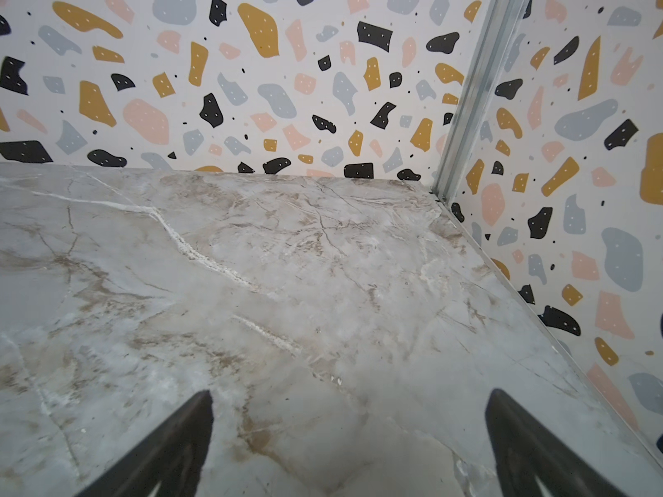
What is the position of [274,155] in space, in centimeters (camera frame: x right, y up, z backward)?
(-9.3, 14.6, -47.5)

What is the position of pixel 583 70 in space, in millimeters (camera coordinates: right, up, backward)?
(284, 187, -291)

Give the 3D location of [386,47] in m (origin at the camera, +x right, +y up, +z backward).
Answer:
(0.083, 0.278, -0.402)

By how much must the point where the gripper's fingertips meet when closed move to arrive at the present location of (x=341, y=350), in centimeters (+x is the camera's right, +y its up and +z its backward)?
(0.3, -3.0, -13.8)

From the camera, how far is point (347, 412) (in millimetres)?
196

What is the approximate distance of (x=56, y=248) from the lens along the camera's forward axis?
29.3cm

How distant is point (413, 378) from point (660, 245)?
0.25m

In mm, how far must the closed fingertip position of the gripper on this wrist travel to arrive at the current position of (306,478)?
108

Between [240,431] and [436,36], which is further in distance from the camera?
[436,36]

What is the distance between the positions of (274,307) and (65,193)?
1.040 ft

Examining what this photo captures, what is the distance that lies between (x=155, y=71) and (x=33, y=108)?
0.17 m

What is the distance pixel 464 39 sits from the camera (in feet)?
1.33

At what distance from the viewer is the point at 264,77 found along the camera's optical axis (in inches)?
16.15

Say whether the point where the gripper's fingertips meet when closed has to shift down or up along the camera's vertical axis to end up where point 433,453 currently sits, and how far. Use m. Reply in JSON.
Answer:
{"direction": "down", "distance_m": 0.077}

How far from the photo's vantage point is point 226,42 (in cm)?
38.4

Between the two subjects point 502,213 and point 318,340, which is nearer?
point 318,340

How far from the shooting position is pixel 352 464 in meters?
0.17

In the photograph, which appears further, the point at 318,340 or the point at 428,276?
the point at 428,276

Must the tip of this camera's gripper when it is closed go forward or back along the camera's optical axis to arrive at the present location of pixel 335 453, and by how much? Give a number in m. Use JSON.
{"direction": "forward", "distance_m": 0.083}

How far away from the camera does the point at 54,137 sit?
1.390 ft

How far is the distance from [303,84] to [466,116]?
27.1 centimetres

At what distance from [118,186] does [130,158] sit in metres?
0.09

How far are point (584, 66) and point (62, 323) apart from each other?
1.816 feet

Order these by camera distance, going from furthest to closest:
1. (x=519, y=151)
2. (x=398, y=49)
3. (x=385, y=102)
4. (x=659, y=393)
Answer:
(x=385, y=102)
(x=398, y=49)
(x=519, y=151)
(x=659, y=393)

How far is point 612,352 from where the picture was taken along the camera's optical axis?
26.8 cm

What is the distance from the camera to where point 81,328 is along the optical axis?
0.23 m

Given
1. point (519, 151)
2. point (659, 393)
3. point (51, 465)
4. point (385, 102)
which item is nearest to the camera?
point (51, 465)
